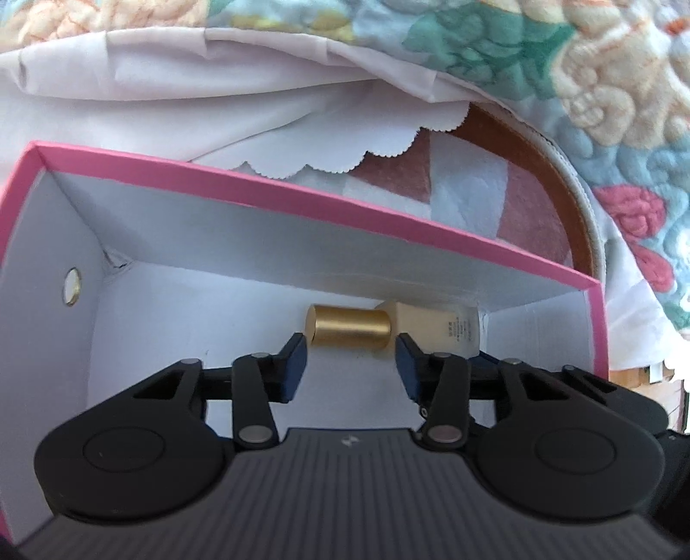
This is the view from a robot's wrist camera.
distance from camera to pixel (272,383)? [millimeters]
98
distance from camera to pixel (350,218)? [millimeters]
104
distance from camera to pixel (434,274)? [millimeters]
152
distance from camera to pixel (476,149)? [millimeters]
182
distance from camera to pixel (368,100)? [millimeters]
163
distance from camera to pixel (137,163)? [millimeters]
75
